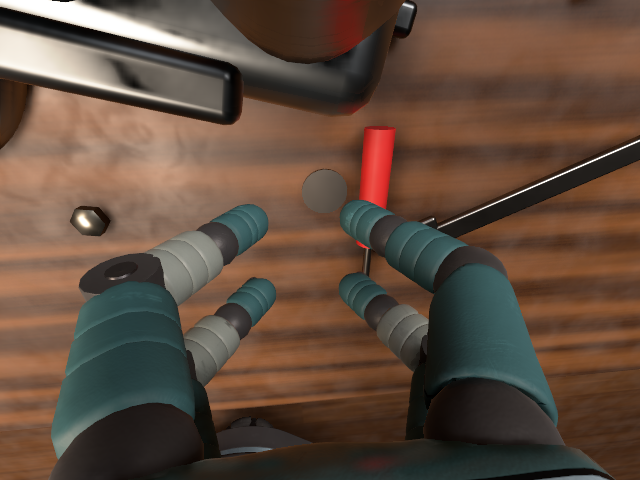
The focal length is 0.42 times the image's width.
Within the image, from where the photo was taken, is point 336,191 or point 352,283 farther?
point 336,191

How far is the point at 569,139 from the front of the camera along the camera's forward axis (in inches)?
9.60

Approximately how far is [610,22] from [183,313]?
439 millimetres

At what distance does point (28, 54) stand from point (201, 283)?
7.7 cm

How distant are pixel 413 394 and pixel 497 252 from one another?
0.865 ft

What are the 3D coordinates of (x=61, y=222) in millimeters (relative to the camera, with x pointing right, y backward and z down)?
(-225, -247, -15)

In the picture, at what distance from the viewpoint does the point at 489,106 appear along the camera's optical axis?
226 mm

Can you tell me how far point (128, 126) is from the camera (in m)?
0.215

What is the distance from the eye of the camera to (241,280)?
289 millimetres

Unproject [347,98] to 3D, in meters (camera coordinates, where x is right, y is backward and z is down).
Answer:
(0.015, -0.157, -0.078)

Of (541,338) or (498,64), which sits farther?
(541,338)

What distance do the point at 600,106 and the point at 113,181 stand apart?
0.405 meters

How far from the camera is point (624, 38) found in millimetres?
210

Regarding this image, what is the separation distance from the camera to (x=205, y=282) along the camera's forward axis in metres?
0.087

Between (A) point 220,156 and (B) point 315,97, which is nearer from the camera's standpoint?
(B) point 315,97

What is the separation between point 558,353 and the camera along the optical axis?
1.257ft

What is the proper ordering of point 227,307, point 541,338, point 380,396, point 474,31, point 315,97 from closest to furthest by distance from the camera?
point 227,307, point 315,97, point 474,31, point 541,338, point 380,396

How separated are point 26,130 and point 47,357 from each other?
0.842ft

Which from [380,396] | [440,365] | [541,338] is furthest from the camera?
[380,396]

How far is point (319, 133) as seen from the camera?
0.227 m

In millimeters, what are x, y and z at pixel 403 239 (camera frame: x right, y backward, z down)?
(26, -89, 0)

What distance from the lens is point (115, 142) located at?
21.9 cm

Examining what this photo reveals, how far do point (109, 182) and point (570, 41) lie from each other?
0.372 m
